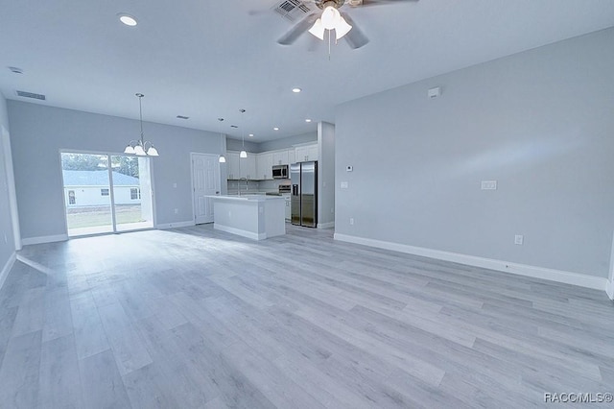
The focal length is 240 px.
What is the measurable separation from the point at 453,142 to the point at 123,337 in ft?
14.9

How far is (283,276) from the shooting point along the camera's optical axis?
314 cm

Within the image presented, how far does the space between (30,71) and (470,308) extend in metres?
6.39

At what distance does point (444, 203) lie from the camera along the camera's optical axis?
3756 millimetres

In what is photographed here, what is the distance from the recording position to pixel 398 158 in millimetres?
4242

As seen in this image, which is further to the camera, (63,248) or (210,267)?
(63,248)

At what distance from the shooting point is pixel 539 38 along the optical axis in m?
2.76

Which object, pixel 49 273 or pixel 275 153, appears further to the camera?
pixel 275 153

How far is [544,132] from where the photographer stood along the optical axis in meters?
2.94

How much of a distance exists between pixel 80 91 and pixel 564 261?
7.75 m

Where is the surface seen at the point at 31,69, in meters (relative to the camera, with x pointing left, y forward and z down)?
(3.91, 3.38, -1.91)

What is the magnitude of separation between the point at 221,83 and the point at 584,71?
473 cm

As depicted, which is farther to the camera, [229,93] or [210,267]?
[229,93]

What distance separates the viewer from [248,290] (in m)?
2.74

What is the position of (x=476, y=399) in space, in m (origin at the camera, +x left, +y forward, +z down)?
(-0.94, 1.33, 1.09)

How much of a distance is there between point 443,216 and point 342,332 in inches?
108

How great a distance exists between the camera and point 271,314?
224cm

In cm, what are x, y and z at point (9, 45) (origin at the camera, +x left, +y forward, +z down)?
(348, 279, -185)

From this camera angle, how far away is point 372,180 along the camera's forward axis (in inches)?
183

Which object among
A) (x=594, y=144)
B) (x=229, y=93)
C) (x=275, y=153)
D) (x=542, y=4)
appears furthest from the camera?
(x=275, y=153)

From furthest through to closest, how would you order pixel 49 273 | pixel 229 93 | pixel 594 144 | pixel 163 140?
pixel 163 140, pixel 229 93, pixel 49 273, pixel 594 144

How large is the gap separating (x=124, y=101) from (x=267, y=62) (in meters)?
3.42

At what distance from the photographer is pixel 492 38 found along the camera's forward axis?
2.74 meters
